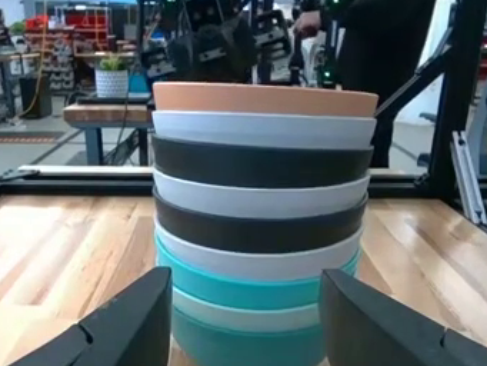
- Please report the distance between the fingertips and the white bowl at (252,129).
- Looks like 14.6 cm.
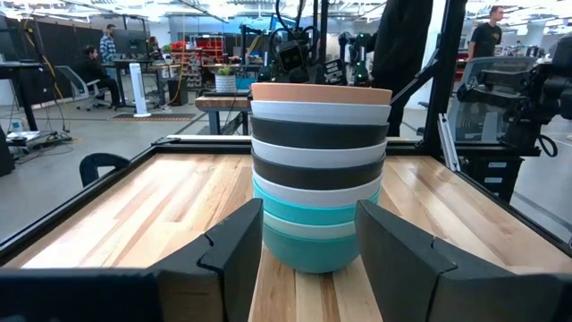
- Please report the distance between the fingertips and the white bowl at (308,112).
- Looks like 14.4 cm.
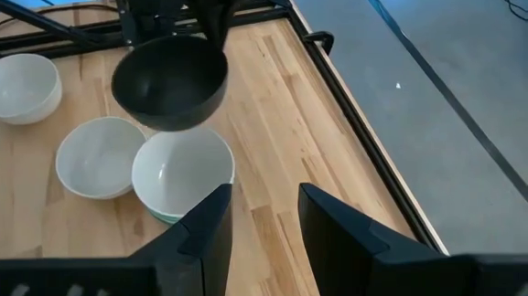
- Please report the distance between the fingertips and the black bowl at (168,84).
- Looks like 35.0 cm.
